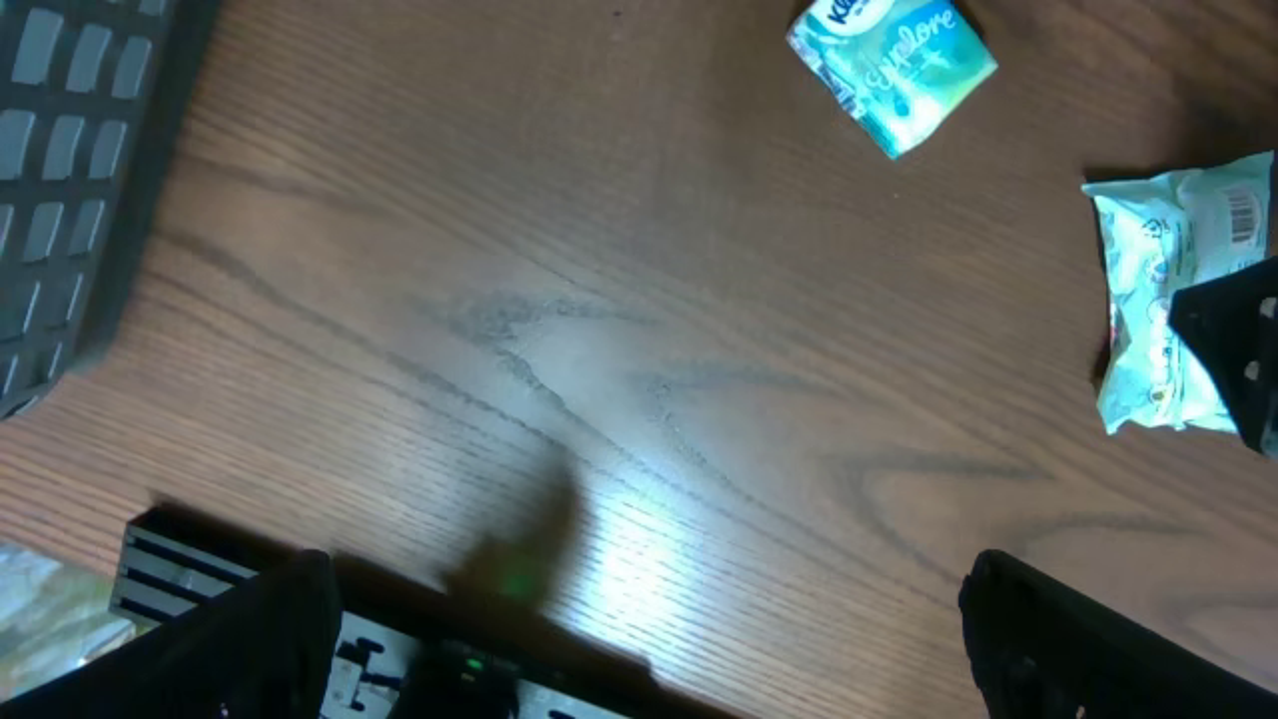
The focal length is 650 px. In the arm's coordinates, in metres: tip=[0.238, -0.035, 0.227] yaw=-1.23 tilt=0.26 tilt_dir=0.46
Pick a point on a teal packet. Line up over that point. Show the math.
Teal packet: pixel (893, 50)
Spot straight below the gripper: (655, 335)
Gap right in the picture ≈ 0.097 m
Gap up in the picture ≈ 0.128 m
Picture right, in the arm's axes = (cos(yaw), sin(yaw)) = (cos(-1.23), sin(-1.23)) = (0.334, -0.942)
Picture up, in the arm's axes = (-sin(yaw), cos(yaw)) = (0.942, 0.334)
Move = gap right · picture right + gap up · picture up = 0.097 · (0.334, -0.942) + 0.128 · (0.942, 0.334) = (0.153, -0.049) m
Target = tip + move = (0.238, -0.035) + (0.153, -0.049) = (0.391, -0.084) m
Length of the move = √(0.153² + (-0.049)²) = 0.161 m
Lined up before moving (within 0.02 m)? 0.161 ≥ 0.02, so no
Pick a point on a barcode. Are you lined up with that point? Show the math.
Barcode: pixel (1241, 198)
Spot straight below the gripper: (655, 335)
Gap right in the picture ≈ 0.271 m
Gap up in the picture ≈ 0.071 m
Picture right, in the arm's axes = (cos(yaw), sin(yaw)) = (cos(-1.23), sin(-1.23)) = (0.334, -0.942)
Picture up, in the arm's axes = (-sin(yaw), cos(yaw)) = (0.942, 0.334)
Move = gap right · picture right + gap up · picture up = 0.271 · (0.334, -0.942) + 0.071 · (0.942, 0.334) = (0.157, -0.232) m
Target = tip + move = (0.238, -0.035) + (0.157, -0.232) = (0.395, -0.267) m
Length of the move = √(0.157² + (-0.232)²) = 0.280 m
Lined up (within 0.02 m)? 0.280 ≥ 0.02, so no
